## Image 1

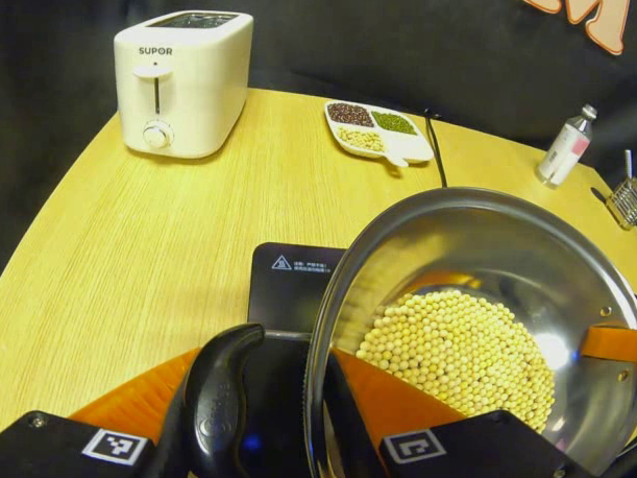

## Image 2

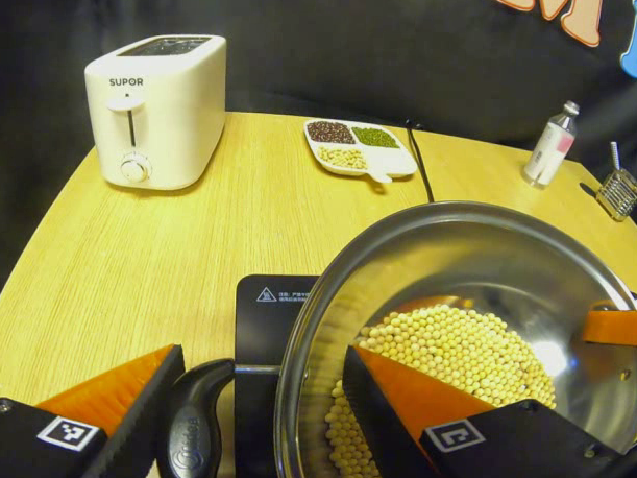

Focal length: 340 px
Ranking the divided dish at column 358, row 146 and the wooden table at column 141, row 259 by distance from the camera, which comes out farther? divided dish
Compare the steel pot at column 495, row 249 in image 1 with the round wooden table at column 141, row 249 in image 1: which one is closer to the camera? steel pot
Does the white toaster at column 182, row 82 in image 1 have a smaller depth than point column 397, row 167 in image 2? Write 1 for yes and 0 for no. 1
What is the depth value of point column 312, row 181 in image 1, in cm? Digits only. 37.6
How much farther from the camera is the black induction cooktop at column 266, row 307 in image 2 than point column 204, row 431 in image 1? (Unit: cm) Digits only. 13.6
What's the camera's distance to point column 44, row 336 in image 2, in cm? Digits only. 19.4
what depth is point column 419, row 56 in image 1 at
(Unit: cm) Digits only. 50.9
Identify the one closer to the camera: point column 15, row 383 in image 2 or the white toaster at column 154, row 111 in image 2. point column 15, row 383 in image 2
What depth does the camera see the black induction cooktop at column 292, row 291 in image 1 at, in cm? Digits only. 21.7
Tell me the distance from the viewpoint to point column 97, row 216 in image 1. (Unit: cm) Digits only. 27.4
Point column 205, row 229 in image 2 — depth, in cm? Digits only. 32.3
